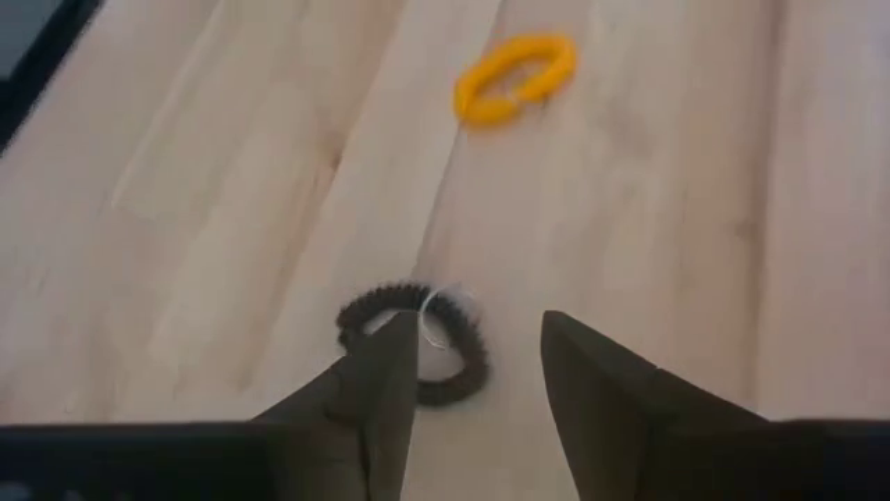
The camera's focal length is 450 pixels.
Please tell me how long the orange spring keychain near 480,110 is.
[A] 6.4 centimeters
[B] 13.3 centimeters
A
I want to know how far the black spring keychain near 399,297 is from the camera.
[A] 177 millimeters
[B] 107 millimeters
A
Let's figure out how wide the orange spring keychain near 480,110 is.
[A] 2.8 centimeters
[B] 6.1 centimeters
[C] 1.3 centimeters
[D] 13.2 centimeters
A
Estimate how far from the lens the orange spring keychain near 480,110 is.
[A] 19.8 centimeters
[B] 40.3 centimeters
A
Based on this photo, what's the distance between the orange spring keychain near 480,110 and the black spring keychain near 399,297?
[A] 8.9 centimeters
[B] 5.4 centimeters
A
